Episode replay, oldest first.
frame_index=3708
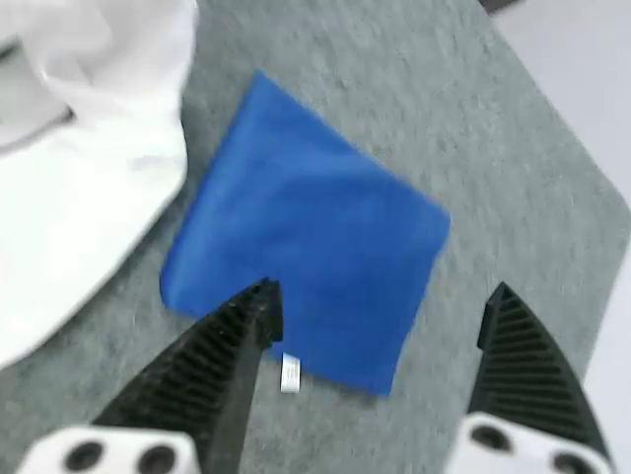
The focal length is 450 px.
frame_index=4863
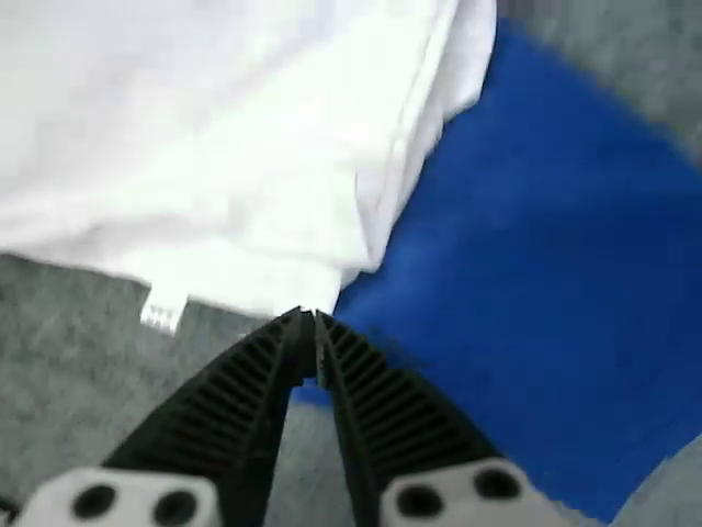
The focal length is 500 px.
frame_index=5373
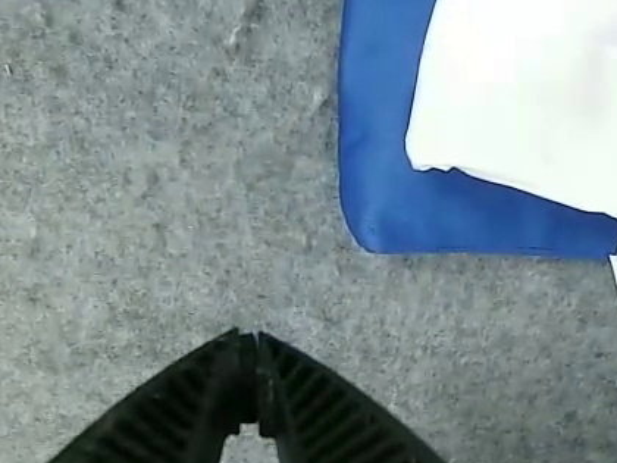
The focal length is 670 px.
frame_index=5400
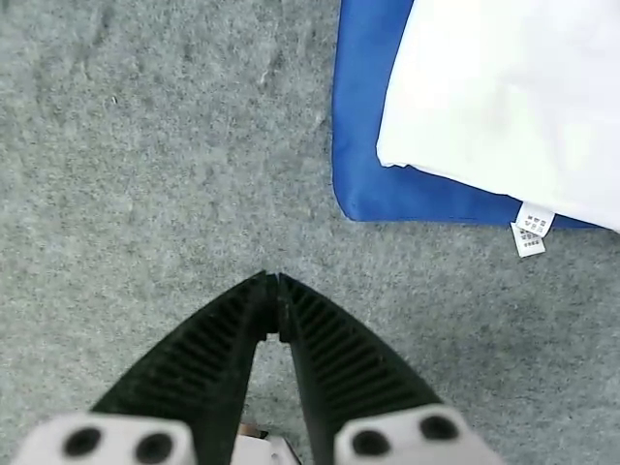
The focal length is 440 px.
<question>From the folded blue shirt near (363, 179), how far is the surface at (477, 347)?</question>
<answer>About 139 millimetres</answer>
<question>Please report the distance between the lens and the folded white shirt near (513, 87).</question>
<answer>About 183 millimetres</answer>
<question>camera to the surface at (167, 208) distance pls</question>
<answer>About 243 millimetres</answer>
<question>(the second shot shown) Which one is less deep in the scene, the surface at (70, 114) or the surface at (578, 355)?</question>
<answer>The surface at (70, 114)</answer>
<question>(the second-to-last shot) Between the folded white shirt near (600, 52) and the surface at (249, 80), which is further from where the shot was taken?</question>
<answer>The surface at (249, 80)</answer>
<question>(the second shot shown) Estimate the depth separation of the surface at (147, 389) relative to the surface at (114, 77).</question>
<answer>About 57 millimetres</answer>
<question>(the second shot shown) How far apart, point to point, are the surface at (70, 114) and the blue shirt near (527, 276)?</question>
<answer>About 175 millimetres</answer>
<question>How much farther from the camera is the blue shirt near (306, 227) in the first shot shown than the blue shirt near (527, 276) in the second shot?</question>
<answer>101 millimetres</answer>
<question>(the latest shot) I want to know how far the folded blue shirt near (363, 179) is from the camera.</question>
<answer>About 211 millimetres</answer>
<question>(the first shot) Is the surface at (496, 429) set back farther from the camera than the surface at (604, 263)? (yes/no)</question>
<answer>No</answer>
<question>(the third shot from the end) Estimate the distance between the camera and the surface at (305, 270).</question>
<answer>About 180 millimetres</answer>
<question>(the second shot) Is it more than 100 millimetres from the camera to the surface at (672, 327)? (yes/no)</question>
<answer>Yes</answer>
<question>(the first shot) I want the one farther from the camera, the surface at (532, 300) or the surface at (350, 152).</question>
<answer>The surface at (532, 300)</answer>
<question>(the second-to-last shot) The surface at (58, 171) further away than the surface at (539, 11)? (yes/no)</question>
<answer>Yes</answer>
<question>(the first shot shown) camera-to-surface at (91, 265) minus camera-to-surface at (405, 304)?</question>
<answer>About -88 millimetres</answer>
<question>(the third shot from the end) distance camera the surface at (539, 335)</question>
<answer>About 198 millimetres</answer>
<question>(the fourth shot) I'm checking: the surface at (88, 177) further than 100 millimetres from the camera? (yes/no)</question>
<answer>Yes</answer>
